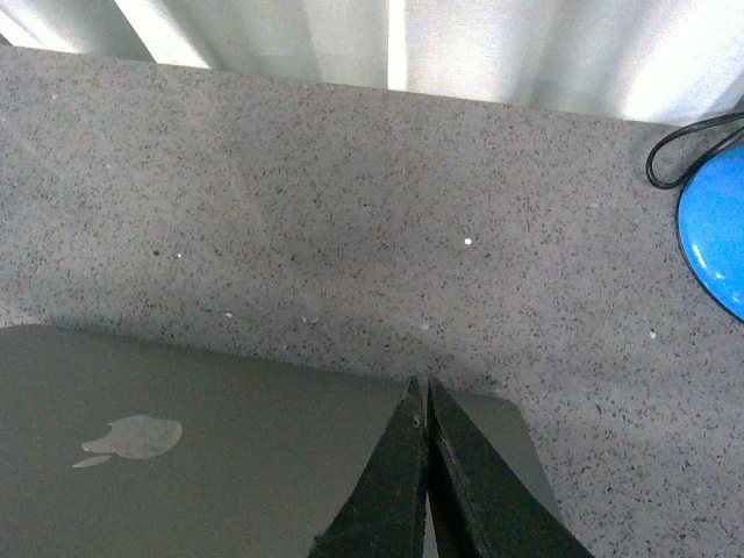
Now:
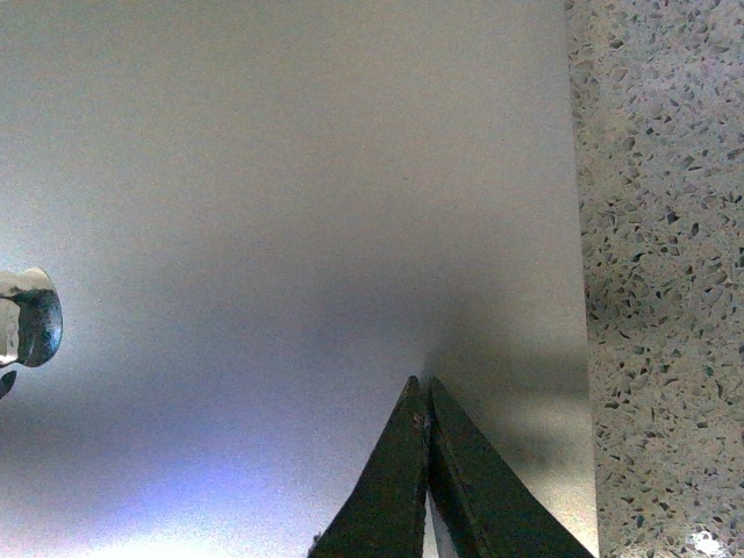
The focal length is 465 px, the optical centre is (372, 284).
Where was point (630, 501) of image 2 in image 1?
out of view
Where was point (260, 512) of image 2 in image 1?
out of view
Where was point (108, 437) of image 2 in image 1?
out of view
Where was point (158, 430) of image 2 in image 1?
out of view
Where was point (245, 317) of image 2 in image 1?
out of view
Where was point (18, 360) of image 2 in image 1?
out of view
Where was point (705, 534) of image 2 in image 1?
out of view
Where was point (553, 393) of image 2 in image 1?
out of view
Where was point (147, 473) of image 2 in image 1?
out of view
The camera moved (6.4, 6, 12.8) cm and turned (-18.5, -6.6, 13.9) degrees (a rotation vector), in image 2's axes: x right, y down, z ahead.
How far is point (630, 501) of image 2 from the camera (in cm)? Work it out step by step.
Same point in image 1: out of view, so can't triangulate
Depth by eye ~ 12.2 cm
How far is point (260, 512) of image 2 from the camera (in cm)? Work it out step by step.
Same point in image 1: out of view, so can't triangulate
Depth by eye ~ 11.0 cm
